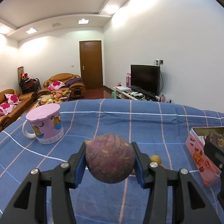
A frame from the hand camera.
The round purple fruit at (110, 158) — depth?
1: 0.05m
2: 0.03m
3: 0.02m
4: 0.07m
4
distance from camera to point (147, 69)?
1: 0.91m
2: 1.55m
2
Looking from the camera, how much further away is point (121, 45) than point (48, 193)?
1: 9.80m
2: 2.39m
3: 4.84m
2
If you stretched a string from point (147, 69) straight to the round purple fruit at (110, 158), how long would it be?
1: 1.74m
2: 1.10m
1
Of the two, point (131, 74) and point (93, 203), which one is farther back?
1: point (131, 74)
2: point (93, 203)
1
